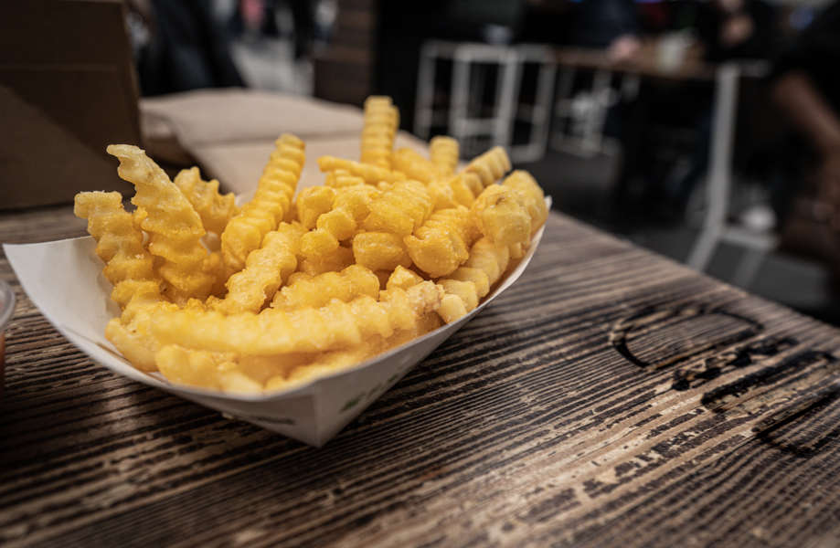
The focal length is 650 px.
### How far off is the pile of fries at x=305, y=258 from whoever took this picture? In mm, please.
218 millimeters

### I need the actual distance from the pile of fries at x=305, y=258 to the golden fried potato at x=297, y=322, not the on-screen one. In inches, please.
1.8 inches

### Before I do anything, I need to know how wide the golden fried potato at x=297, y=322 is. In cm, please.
1.1 centimeters

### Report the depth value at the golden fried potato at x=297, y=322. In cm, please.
17.6 centimeters

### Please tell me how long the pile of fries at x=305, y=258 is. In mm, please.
141 millimeters

